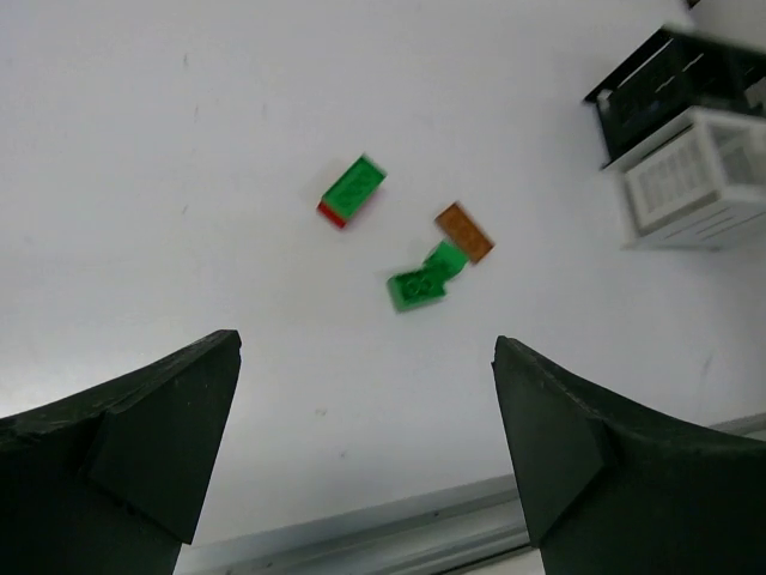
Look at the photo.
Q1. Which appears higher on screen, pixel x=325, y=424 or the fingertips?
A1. The fingertips.

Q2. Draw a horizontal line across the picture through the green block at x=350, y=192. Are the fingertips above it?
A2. No.

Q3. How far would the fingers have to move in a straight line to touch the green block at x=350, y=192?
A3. 30.6 cm.

